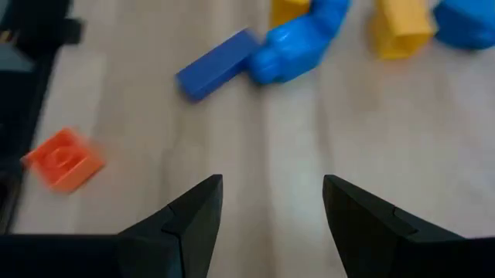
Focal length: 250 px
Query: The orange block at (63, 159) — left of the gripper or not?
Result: yep
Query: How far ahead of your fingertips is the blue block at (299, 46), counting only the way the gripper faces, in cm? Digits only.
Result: 10.4
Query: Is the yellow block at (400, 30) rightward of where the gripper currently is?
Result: yep
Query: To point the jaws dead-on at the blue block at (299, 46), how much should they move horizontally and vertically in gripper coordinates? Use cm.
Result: 2.6 right and 5.5 up
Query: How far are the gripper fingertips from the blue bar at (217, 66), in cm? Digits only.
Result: 12.2
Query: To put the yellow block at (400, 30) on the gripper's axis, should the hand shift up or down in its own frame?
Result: up
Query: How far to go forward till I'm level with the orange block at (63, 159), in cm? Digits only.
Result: 5.7
